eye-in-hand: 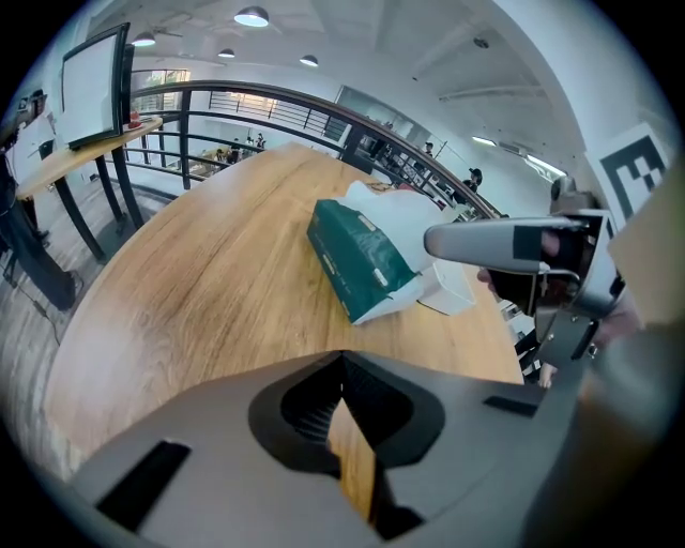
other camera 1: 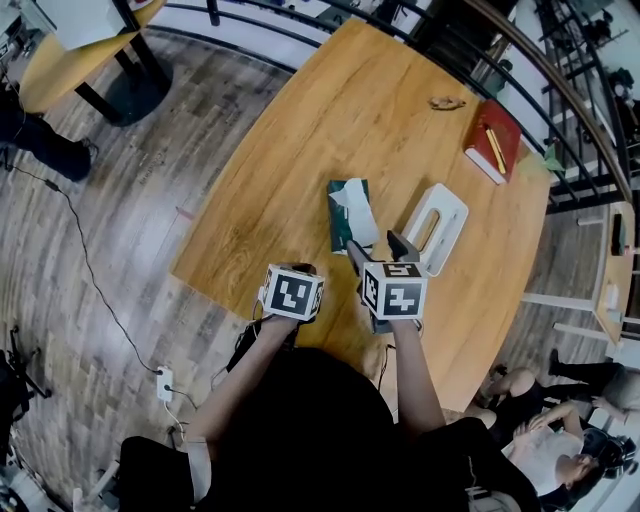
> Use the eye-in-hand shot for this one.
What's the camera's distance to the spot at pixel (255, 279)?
Depth: 180 mm.
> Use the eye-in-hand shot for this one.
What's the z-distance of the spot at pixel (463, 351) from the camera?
It's roughly 260 mm from the lens.
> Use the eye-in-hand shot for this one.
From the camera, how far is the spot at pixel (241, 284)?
It's roughly 169 mm from the lens.
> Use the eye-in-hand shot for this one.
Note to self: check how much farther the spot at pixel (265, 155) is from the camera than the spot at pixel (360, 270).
229 mm farther.
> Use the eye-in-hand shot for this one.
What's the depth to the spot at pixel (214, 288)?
151 mm.
